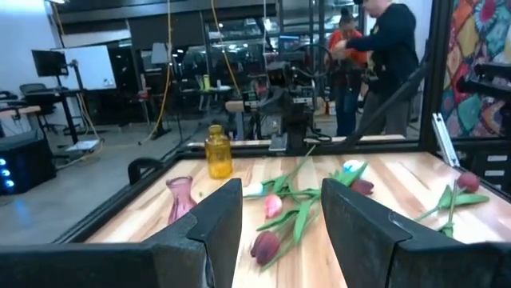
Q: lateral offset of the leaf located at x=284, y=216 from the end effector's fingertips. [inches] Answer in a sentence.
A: In the left-right direction, the leaf located at x=284, y=216 is displaced from the claw by 1.3 in right.
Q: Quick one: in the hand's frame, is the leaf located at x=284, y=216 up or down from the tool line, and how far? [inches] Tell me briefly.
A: Shift 7.8 in down.
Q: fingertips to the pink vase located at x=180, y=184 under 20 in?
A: Yep.
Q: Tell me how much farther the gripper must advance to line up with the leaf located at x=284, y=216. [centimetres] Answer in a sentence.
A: The approach depth from the fingertips to the leaf located at x=284, y=216 is about 26.5 cm.
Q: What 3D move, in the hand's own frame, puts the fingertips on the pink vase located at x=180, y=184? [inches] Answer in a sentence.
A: Move the gripper 4.7 in left, 4.6 in down and 8.8 in forward.
